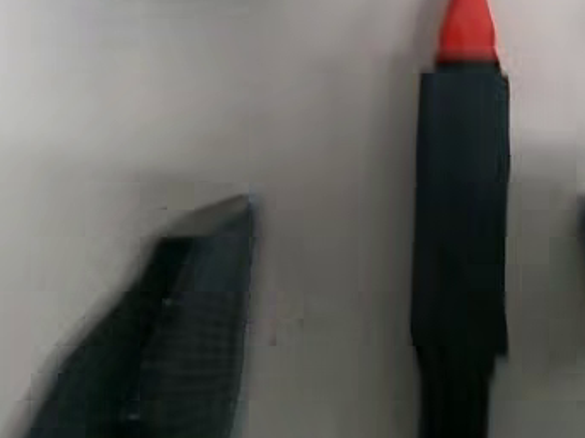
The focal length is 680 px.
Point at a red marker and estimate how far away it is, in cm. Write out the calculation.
Pixel: (463, 205)
Opposite edges: (414, 235), (506, 236)
Apparent size = sqrt((506 - 414)**2 + (236 - 235)**2) = 92 px
True size ~ 1.3 cm
Depth = focal length * true size / apparent size = 680 * 1.3 / 92 = 9.6 cm
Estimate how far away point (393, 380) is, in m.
0.097
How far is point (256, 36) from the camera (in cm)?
11.2
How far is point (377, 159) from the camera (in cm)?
10.6
